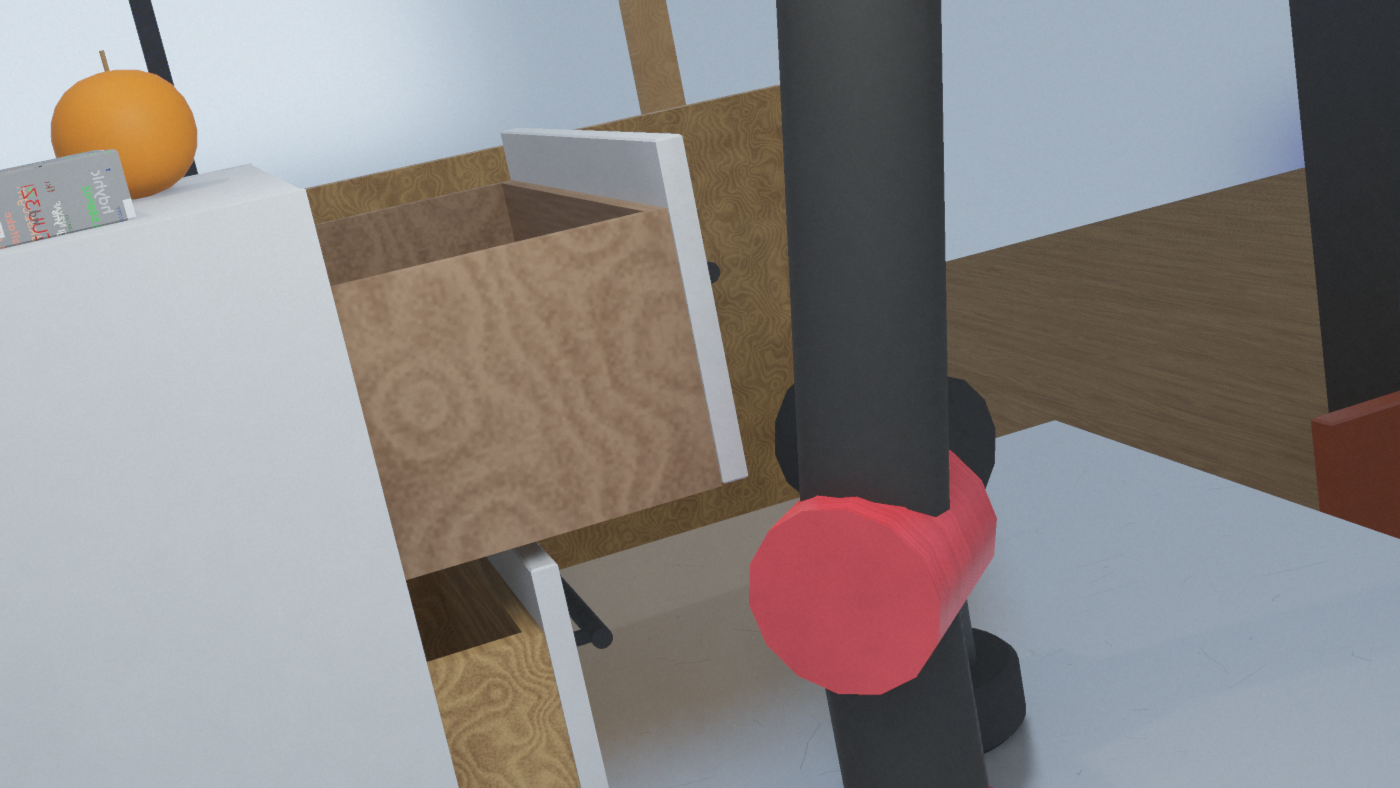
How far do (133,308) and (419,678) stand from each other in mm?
187

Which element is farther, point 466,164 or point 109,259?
point 466,164

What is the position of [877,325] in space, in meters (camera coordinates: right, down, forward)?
(0.063, -0.024, 0.549)

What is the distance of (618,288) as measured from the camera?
65.2 centimetres

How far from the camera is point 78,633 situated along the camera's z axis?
1.927 feet

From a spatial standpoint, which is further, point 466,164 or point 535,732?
point 466,164

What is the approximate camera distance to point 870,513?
561 millimetres

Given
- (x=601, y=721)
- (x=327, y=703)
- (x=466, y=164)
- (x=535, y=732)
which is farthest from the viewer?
(x=466, y=164)

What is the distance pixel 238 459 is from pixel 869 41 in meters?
0.286

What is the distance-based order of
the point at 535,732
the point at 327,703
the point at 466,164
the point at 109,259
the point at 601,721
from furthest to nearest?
the point at 466,164 → the point at 601,721 → the point at 535,732 → the point at 327,703 → the point at 109,259

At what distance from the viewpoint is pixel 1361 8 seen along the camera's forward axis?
2.855 meters

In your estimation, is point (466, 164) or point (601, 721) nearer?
point (601, 721)

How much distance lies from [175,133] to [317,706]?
297 millimetres

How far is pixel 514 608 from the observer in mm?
702

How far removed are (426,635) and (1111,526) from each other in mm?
450

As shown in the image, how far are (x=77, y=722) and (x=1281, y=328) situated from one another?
397.4cm

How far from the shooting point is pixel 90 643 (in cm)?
59.0

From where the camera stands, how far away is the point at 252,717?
615 mm

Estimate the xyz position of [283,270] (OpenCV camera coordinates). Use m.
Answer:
(-0.159, -0.047, 0.590)

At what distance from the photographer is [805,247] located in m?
0.552

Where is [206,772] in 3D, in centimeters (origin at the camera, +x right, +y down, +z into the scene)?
(-19.6, 15.0, 61.3)

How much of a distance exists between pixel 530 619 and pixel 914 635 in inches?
7.73

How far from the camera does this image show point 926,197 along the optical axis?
54.2cm
